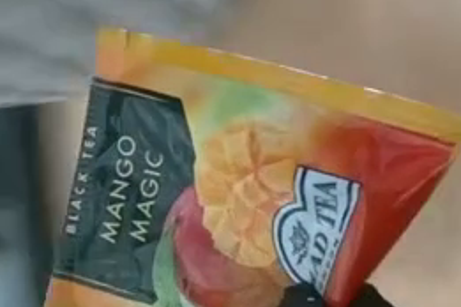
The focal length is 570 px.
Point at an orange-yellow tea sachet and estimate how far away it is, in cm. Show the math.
Position in the image: (262, 168)
Edges: (74, 175), (382, 256)
Size in the image = √((382 - 74)² + (256 - 175)²) = 318 px
Actual size ≈ 6.3 cm
Depth = focal length · actual size / size in the image = 570 · 6.3 / 318 = 11.3 cm
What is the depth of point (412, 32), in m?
0.148
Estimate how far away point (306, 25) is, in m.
0.166
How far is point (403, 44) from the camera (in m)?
0.150
